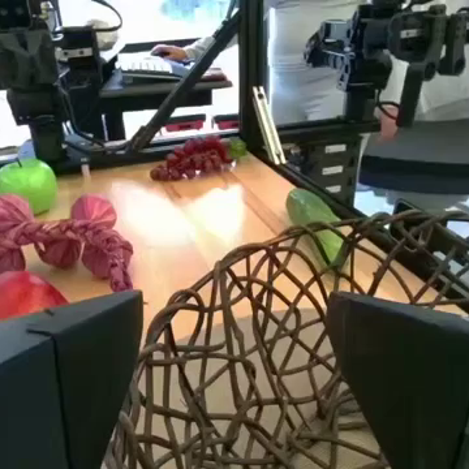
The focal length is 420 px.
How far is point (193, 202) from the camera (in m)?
0.590
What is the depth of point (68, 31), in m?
0.548
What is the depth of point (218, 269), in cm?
23.9
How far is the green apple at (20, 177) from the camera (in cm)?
53.7
